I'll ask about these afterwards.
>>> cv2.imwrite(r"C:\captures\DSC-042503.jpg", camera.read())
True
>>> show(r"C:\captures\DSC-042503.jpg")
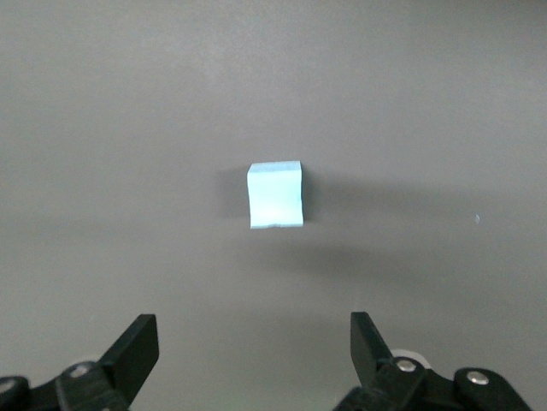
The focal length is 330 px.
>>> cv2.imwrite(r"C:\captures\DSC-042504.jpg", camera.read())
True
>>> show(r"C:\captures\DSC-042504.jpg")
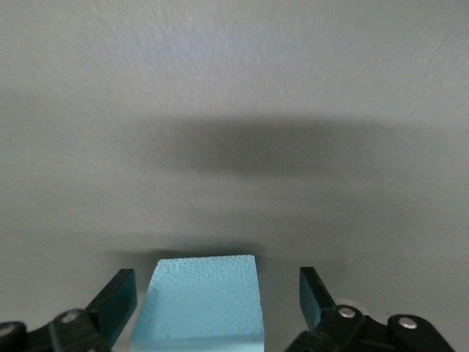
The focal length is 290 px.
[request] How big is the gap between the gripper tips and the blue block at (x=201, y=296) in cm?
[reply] roughly 2.8 cm
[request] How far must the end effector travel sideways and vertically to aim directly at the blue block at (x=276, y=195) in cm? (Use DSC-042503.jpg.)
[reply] right 1.0 cm; up 5.9 cm
